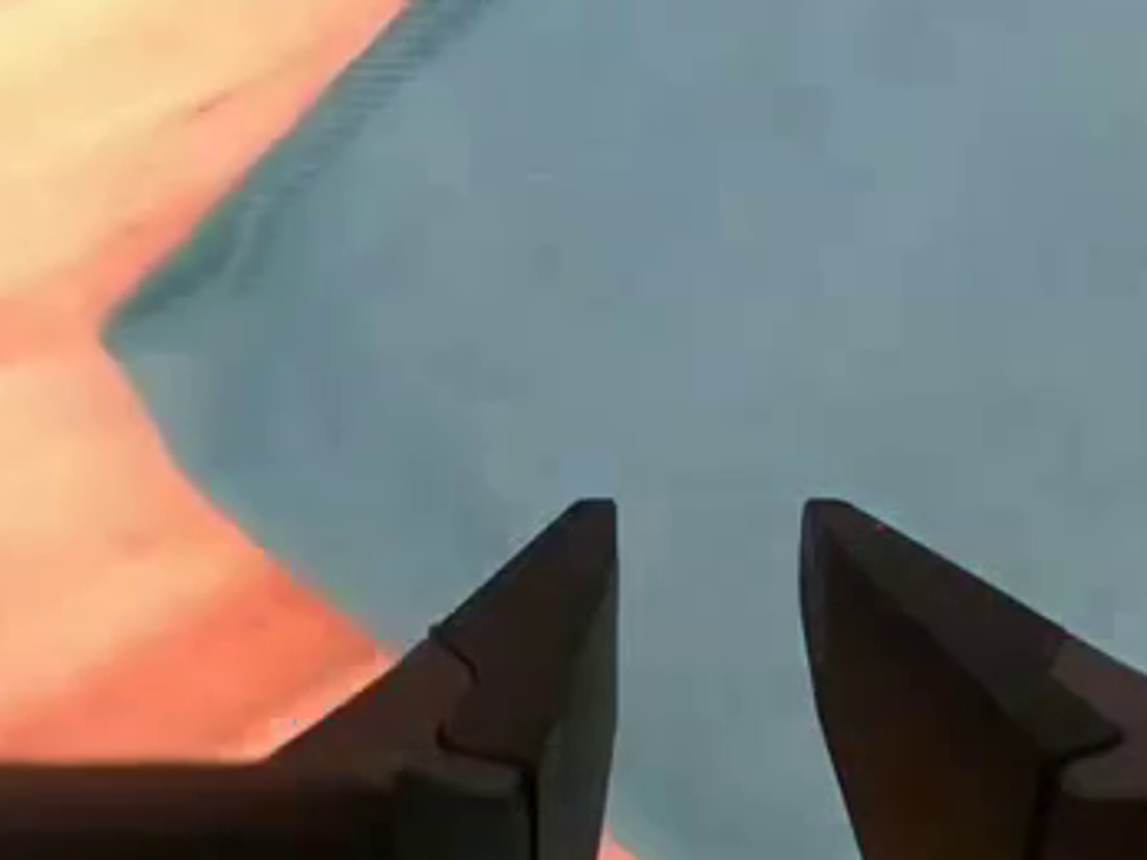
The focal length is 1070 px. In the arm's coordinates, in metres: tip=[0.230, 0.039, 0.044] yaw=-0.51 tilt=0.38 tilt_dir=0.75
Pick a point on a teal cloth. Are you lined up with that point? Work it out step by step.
Teal cloth: at (990, 153)
Spot straight below the gripper: (636, 497)
Error right in the image ≈ 0.059 m
Error up in the image ≈ 0.057 m
Image right, in the arm's axes = (cos(yaw), sin(yaw)) = (cos(-0.51), sin(-0.51)) = (0.873, -0.488)
Image up, in the arm's axes = (-sin(yaw), cos(yaw)) = (0.488, 0.873)
Move = error right * image right + error up * image up = 0.059 * (0.873, -0.488) + 0.057 * (0.488, 0.873) = (0.079, 0.021) m
New position = tip + move = (0.230, 0.039) + (0.079, 0.021) = (0.309, 0.060) m
Distance to move = sqrt(0.079^2 + 0.021^2) = 0.082 m
Lined up (within 0.02 m)? 0.082 >= 0.02, so no
